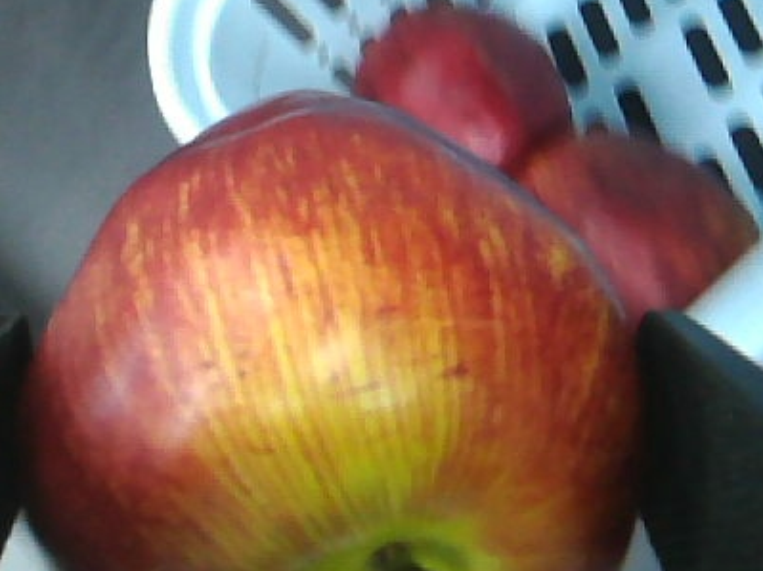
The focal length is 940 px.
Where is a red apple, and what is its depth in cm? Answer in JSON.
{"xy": [335, 379], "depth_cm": 9.2}
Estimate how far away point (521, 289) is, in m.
0.100
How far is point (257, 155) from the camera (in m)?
0.107
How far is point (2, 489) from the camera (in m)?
0.107
